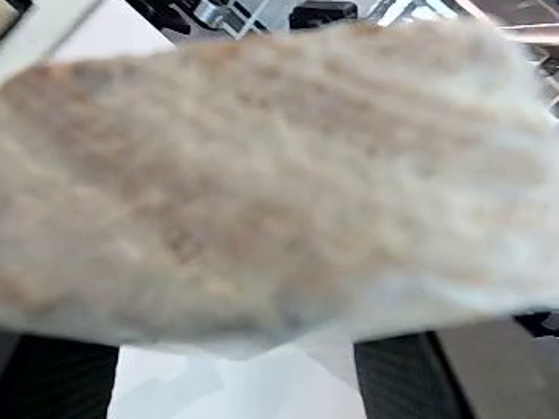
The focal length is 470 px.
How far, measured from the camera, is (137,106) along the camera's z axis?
0.058 m

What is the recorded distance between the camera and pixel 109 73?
0.059 meters

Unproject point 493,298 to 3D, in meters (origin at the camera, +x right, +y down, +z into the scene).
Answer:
(0.025, 0.010, 0.059)

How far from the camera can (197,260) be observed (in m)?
0.056

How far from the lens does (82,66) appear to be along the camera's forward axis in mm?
59

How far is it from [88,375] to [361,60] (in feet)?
0.200

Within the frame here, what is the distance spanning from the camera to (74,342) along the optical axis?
0.065 m

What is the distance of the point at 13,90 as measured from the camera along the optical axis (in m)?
0.057

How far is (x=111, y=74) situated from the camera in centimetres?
5.9

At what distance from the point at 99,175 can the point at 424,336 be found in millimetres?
45

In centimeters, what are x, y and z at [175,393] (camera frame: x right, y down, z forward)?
(-6.0, 10.6, 27.6)

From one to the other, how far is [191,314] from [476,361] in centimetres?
3.4

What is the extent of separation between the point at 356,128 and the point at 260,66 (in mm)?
14

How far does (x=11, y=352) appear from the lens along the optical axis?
0.178 feet

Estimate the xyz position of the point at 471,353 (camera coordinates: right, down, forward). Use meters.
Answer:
(0.022, 0.017, 0.060)

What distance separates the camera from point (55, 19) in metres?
0.168
